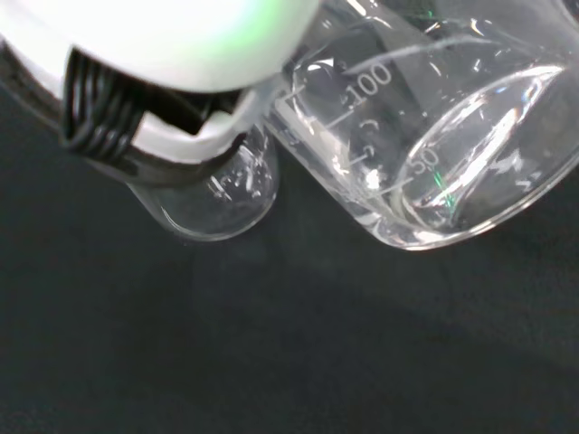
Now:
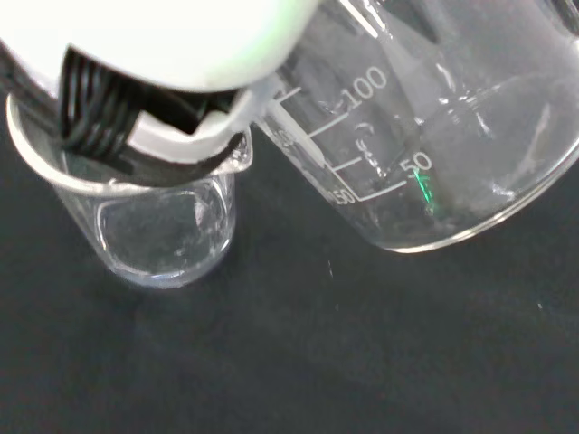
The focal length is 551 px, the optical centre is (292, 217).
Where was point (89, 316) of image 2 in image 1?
[147, 276]
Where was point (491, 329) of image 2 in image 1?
[560, 247]
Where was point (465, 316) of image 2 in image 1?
[529, 236]
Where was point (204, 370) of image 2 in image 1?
[261, 315]
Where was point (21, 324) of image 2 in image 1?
[87, 288]
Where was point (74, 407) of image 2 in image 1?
[141, 360]
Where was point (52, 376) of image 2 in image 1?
[119, 333]
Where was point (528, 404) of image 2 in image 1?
out of view
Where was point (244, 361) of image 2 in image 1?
[299, 303]
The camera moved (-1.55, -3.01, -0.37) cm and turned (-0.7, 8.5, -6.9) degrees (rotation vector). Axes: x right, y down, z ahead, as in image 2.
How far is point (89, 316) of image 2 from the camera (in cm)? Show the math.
Match in image 1: (147, 276)
Lens distortion: small
Corrected for the turn = (147, 276) rotated by (0.7, -8.5, 6.9) degrees = (50, 248)
Parallax in y = 248 - 316 = -68 px
Pixels from centre = 248 - 217 = 31 px
Depth = (focal length × move down - pixels from centre × move ahead) / parallax = (551 × (-3.01) - 31 × (-0.37)) / (-68) = (-1658.51 - (-11.47)) / (-68) = -1647.04 / (-68) = 24.2 cm
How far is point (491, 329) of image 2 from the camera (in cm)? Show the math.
Match in image 1: (560, 247)
Lens distortion: small
Corrected for the turn = (560, 247) rotated by (0.7, -8.5, 6.9) degrees = (460, 264)
Parallax in y = 264 - 329 = -65 px
Pixels from centre = 264 - 217 = 47 px
Depth = (focal length × move down - pixels from centre × move ahead) / parallax = (551 × (-3.01) - 47 × (-0.37)) / (-65) = (-1658.51 - (-17.39)) / (-65) = -1641.12 / (-65) = 25.2 cm
